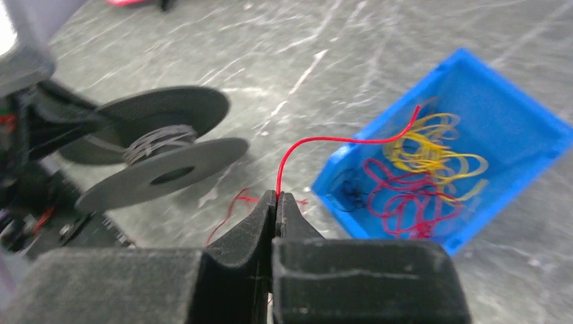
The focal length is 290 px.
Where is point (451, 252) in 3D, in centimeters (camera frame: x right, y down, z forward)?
(15.3, 8.8, 27.9)

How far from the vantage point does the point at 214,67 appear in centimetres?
51.7

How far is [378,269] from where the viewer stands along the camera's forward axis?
0.031 metres

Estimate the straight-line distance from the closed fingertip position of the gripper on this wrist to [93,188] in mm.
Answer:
217

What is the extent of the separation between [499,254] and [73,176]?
0.658 meters

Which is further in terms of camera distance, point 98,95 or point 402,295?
point 98,95

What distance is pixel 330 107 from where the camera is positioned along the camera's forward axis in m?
0.462

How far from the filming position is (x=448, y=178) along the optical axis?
15.31 inches

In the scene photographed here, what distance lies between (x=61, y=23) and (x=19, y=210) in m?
0.406

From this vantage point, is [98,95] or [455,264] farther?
[98,95]

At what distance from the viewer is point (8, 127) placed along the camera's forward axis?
17.7 centimetres

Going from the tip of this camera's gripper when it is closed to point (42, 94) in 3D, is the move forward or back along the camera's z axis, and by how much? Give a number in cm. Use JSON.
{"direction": "forward", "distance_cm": 5.7}

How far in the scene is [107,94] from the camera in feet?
1.763

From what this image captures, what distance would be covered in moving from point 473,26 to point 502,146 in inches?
8.78

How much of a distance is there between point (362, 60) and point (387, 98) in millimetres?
79

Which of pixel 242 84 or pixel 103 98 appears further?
pixel 103 98

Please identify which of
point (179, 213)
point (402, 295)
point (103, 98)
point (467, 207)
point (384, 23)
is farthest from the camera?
point (103, 98)

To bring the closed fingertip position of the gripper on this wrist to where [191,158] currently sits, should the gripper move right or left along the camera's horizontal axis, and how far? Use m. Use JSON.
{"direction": "left", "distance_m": 0.100}

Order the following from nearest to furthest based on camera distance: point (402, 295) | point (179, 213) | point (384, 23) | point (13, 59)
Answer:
point (402, 295) < point (13, 59) < point (179, 213) < point (384, 23)

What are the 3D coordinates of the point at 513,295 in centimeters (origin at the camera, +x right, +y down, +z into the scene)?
(27.2, 16.6, 35.5)

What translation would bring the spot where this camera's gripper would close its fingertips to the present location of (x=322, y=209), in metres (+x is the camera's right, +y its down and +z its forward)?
(0.050, 0.051, 0.270)

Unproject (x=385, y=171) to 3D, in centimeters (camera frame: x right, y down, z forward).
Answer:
(13.2, 1.6, 41.1)

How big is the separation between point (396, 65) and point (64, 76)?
24.37 inches

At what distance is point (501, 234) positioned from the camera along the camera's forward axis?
1.234ft

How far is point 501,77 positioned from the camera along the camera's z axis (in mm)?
320

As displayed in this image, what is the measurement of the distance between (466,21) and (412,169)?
272 mm

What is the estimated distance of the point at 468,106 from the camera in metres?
0.367
